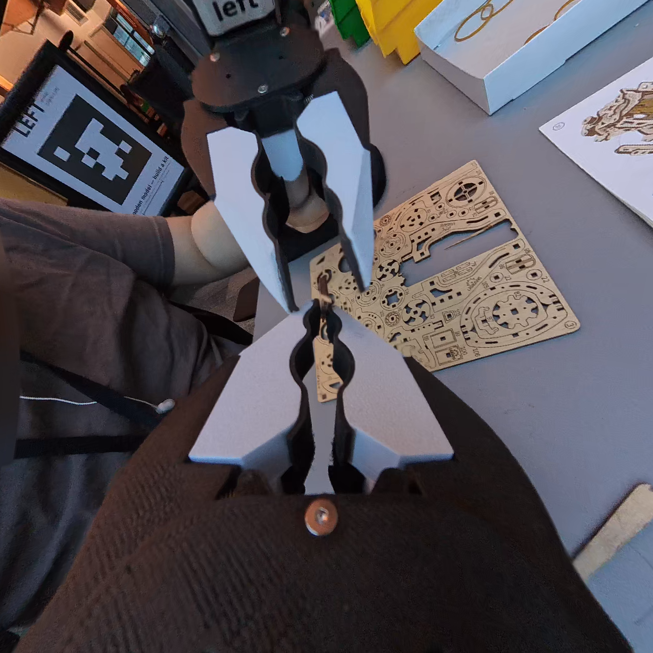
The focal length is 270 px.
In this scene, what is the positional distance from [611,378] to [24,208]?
516 millimetres

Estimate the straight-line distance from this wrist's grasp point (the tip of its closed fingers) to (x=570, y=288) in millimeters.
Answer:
144

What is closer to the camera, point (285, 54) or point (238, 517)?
point (238, 517)

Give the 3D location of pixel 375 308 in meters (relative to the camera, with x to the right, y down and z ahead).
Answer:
(0.043, -0.015, 0.236)

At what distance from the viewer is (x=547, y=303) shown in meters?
0.161

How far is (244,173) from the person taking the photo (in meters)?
0.129

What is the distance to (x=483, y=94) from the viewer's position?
23.6cm

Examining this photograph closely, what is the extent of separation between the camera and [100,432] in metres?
0.261

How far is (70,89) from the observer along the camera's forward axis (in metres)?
0.555

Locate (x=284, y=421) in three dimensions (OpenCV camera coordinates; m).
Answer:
(-0.011, 0.025, 0.072)

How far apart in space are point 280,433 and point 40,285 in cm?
34.5

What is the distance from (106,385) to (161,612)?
303 mm

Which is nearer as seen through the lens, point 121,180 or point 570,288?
point 570,288

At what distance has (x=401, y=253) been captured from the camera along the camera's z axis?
24.2cm

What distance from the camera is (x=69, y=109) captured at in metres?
0.561

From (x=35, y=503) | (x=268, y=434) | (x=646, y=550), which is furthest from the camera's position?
(x=35, y=503)

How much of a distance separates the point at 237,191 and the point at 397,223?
174mm

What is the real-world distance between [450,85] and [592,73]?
0.443ft

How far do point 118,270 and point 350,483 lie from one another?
0.351 m

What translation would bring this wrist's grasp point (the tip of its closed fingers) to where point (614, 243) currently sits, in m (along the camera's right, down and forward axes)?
(0.164, -0.034, 0.002)

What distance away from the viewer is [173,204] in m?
0.733

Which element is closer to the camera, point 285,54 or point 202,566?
point 202,566

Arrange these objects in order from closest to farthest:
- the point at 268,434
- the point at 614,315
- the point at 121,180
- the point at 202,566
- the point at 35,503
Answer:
1. the point at 202,566
2. the point at 268,434
3. the point at 614,315
4. the point at 35,503
5. the point at 121,180

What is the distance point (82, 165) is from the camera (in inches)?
23.38

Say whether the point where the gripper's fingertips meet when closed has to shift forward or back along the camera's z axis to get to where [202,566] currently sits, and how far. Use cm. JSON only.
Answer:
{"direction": "back", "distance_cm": 10.9}

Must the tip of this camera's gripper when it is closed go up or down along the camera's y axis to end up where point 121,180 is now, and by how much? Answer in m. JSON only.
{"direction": "up", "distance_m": 0.330}

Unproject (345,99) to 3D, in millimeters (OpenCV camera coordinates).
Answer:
(9, -111, 134)
